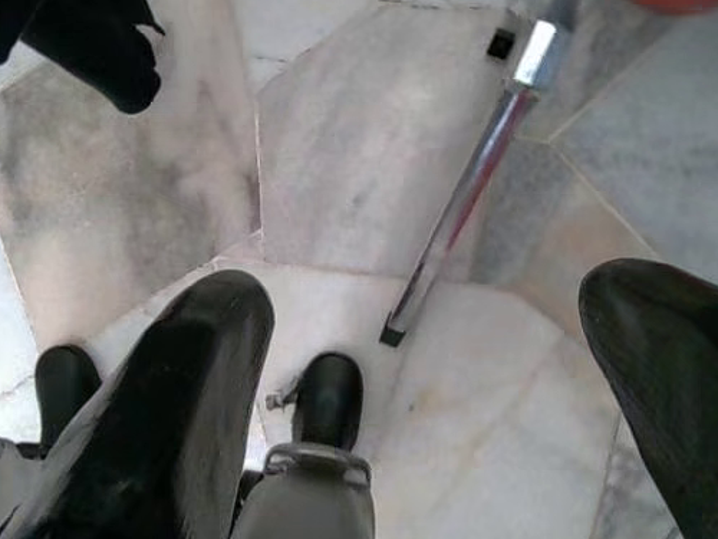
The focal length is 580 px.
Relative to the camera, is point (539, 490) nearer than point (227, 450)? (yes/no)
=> No
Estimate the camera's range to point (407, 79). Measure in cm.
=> Looks like 66.7 cm.
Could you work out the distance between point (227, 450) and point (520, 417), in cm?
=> Best guess: 63.6 cm.
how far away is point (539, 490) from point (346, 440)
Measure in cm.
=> Straight line: 23.2 cm.
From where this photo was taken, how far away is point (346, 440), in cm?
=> Close to 61.9 cm.
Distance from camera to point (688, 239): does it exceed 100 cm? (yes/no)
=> No
